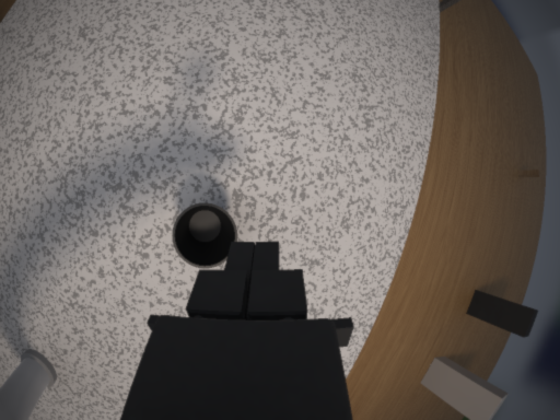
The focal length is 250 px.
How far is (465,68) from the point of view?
4.719ft

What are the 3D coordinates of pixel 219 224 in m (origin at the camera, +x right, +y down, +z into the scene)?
(-0.090, 0.022, 0.360)

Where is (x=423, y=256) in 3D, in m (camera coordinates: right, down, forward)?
(0.887, 0.287, 1.329)

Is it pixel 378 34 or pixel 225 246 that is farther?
pixel 378 34

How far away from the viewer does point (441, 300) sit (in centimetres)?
144.2

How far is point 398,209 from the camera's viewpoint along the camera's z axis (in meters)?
0.466

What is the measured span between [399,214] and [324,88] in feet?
0.954

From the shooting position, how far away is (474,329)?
1.715 m

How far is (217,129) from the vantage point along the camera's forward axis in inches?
13.89

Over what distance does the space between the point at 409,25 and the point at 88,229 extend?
83.9 cm

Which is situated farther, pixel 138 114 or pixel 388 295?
pixel 388 295

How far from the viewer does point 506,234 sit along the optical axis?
177.5 cm

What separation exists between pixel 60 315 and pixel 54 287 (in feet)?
0.179

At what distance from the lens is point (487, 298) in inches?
57.65

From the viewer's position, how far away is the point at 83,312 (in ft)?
0.985

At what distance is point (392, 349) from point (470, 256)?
3.191 feet
